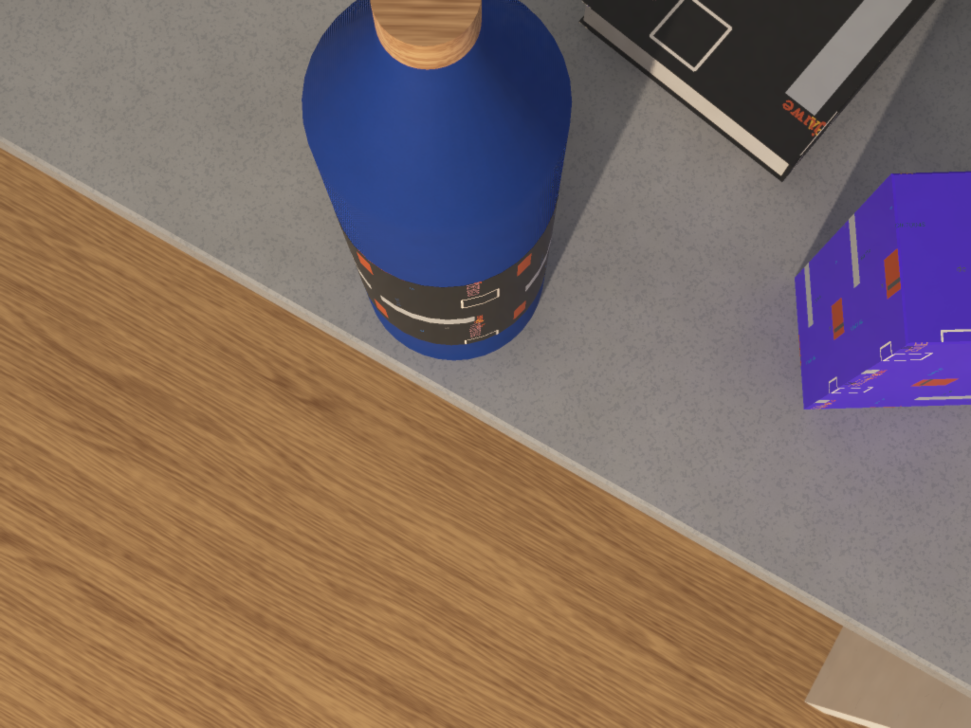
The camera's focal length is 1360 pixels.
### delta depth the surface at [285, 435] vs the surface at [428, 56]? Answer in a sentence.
Subtracting the depth of the surface at [428, 56] from that of the surface at [285, 435] gives 0.914 m.

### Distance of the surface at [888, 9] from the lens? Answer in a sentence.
The depth at the surface at [888, 9] is 0.669 m.

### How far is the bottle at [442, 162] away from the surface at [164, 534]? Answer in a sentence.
In the real scene, the bottle at [442, 162] and the surface at [164, 534] are separated by 0.929 m, point to point.

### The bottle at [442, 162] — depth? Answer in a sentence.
The distance from the camera to the bottle at [442, 162] is 0.412 m.

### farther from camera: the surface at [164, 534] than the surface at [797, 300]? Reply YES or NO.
YES

